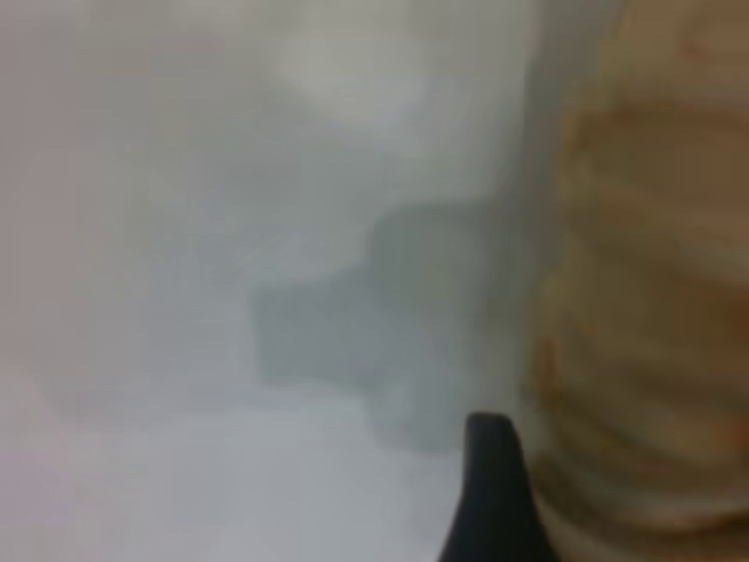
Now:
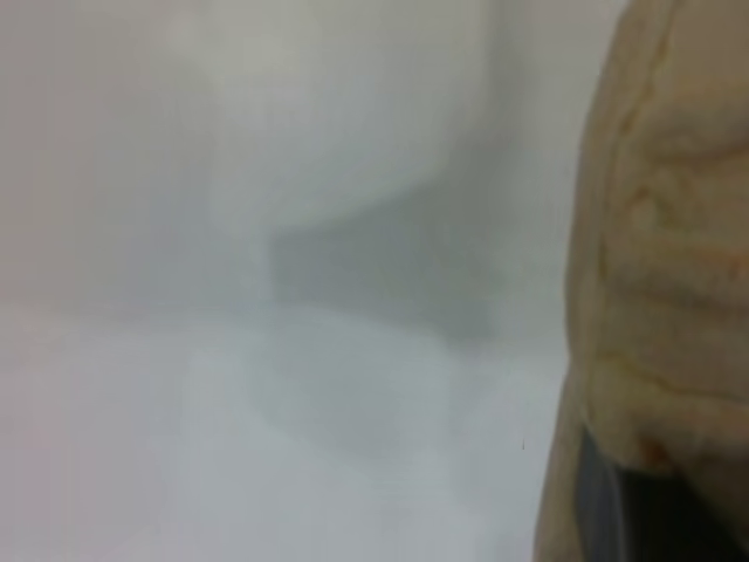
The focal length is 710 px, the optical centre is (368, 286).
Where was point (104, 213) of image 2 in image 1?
[130, 240]
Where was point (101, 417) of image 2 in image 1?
[122, 486]
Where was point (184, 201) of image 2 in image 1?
[234, 227]
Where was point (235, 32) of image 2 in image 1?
[314, 0]
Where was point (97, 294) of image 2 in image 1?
[119, 341]
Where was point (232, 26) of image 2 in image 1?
out of view
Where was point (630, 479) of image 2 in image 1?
on the gripper
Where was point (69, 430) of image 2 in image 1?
[82, 501]
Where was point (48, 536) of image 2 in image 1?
out of view
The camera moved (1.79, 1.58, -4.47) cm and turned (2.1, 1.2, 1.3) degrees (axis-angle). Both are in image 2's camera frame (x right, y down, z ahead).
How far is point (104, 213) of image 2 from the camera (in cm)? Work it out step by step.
In image 1: (130, 240)
Lens distortion: small
Corrected for the turn = (130, 240) rotated by (-2.1, -1.2, -1.3) degrees = (113, 271)
Parallax in y = 271 - 213 = 58 px
Pixels from centre = 271 - 286 = -15 px
Depth = (focal length × move down - pixels from centre × move ahead) / parallax = (710 × 1.58 - (-15) × (-4.47)) / 58 = (1121.8 - 67.05) / 58 = 1054.75 / 58 = 18.2 cm
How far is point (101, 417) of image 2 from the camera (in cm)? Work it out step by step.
In image 1: (122, 486)
Lens distortion: small
Corrected for the turn = (122, 486) rotated by (-2.1, -1.2, -1.3) degrees = (107, 522)
Parallax in y = 522 - 417 = 105 px
Pixels from centre = 522 - 286 = 236 px
Depth = (focal length × move down - pixels from centre × move ahead) / parallax = (710 × 1.58 - 236 × (-4.47)) / 105 = (1121.8 - (-1054.92)) / 105 = 2176.72 / 105 = 20.7 cm
